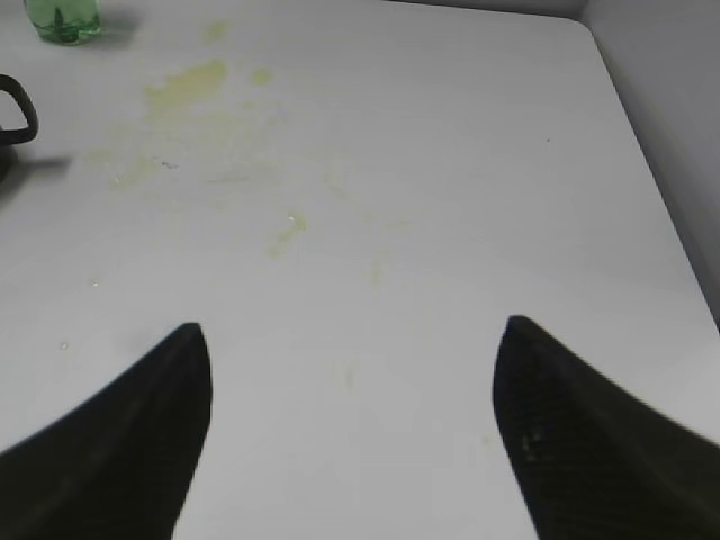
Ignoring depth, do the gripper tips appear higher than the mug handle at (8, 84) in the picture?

no

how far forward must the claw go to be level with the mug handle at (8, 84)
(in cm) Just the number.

29.6

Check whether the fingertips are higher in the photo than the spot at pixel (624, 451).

yes

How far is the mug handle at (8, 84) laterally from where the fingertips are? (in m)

0.230 to the left

